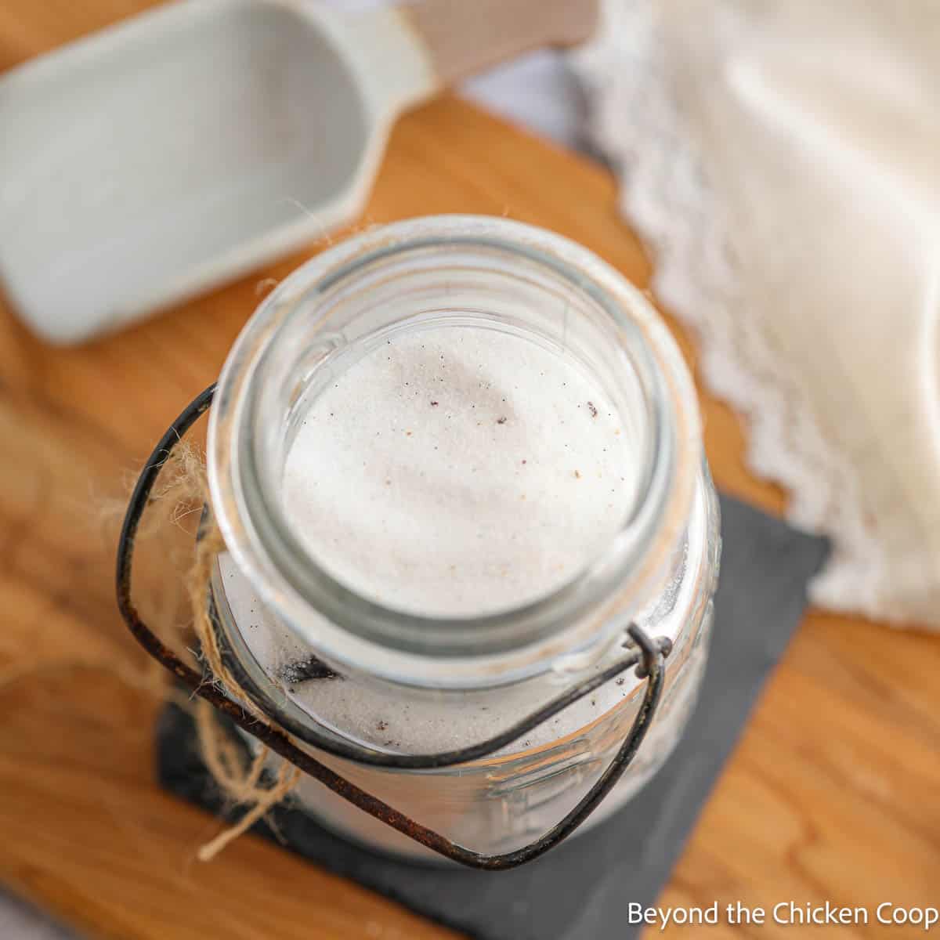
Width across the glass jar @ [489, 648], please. Approximately 8.1 centimeters.
